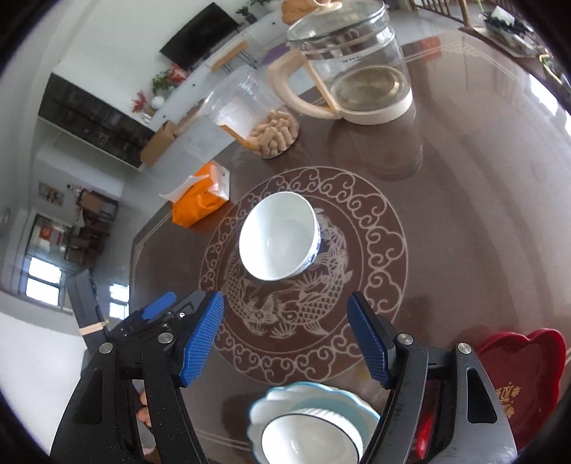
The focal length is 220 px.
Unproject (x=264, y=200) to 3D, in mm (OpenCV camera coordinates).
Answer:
(-23, -48, 292)

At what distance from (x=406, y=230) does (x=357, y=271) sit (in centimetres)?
7.8

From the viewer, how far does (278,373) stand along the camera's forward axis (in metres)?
0.263

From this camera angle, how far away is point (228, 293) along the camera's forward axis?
0.358 meters

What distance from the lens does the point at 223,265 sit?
0.384 metres

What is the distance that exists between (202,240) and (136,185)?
3.602 metres

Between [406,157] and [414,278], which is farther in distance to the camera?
[406,157]

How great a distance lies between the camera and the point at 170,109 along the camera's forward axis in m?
2.194

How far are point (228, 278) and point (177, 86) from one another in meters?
2.765

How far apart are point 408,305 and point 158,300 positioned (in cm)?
31.0

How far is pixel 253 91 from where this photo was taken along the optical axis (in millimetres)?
280

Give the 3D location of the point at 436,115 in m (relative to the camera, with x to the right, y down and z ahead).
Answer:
(0.235, -0.185, 0.237)

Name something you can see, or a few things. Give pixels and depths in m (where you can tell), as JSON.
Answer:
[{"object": "pale blue scalloped plate", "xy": [314, 403], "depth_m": 0.185}, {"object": "red flower-shaped dish", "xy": [521, 371]}, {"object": "black-rimmed white dish", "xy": [311, 443]}, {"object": "bowl", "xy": [279, 236], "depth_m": 0.301}]

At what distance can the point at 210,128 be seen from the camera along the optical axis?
1.984 meters

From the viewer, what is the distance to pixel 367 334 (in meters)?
0.085

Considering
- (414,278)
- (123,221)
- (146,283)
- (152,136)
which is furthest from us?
(123,221)

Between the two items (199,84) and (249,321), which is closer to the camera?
(249,321)

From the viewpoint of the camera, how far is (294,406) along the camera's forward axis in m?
0.219
